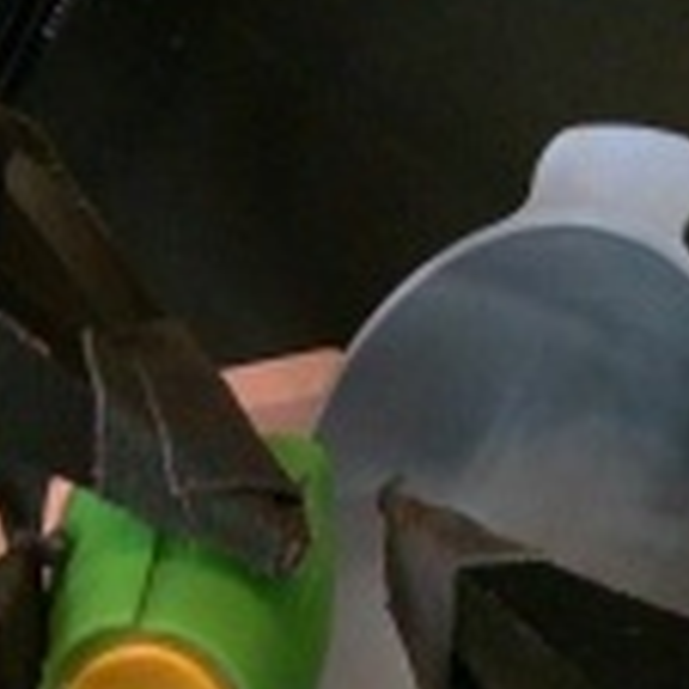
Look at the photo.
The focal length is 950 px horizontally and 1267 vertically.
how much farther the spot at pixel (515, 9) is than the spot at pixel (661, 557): 8.8 centimetres
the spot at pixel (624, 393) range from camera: 25.0 centimetres
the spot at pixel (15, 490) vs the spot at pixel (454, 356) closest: the spot at pixel (454, 356)
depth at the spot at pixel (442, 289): 25.0 centimetres
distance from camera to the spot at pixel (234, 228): 37.2 centimetres
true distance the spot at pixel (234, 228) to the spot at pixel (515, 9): 11.7 centimetres
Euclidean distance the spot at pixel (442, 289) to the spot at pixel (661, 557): 7.2 centimetres
